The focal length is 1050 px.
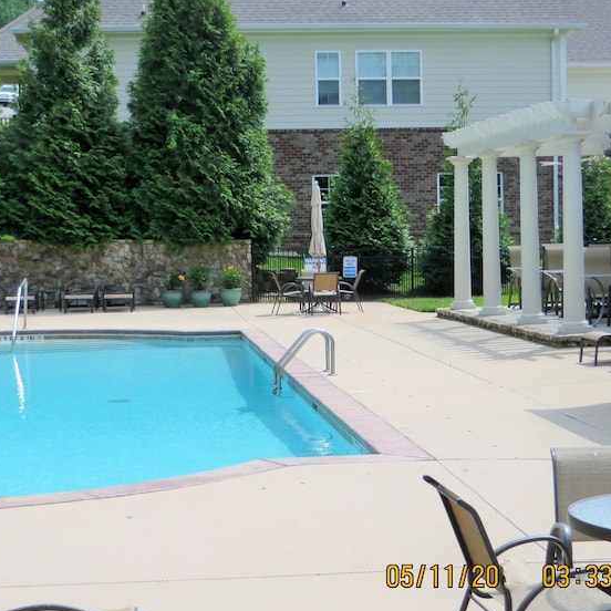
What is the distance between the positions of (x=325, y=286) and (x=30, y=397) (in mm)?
8480

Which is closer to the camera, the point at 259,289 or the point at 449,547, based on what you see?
the point at 449,547

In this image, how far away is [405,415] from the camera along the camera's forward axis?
29.6 feet

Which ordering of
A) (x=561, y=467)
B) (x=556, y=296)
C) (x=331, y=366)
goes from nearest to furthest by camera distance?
(x=561, y=467) → (x=331, y=366) → (x=556, y=296)

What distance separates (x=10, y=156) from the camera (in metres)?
23.1

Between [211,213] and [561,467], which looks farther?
[211,213]

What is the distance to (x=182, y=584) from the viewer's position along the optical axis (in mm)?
4771

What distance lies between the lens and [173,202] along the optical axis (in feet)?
76.5

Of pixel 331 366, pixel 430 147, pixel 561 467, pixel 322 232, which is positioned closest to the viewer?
pixel 561 467

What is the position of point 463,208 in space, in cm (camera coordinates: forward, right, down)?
(1850, 278, -171)

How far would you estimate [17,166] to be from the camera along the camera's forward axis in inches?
913

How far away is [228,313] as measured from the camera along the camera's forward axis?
21.0m

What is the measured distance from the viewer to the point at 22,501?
6353mm

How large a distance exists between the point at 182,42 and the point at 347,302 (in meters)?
6.79

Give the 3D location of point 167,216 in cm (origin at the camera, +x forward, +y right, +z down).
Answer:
(2341, -306, -198)

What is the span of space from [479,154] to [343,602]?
13692 millimetres

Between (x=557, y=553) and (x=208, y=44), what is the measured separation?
68.1 ft

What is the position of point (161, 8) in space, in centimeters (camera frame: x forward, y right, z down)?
(2336, -321, -661)

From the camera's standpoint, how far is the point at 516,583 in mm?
3626

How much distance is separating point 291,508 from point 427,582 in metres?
1.46

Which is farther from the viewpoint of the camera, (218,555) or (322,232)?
(322,232)

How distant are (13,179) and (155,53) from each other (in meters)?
4.22

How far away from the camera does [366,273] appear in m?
24.5
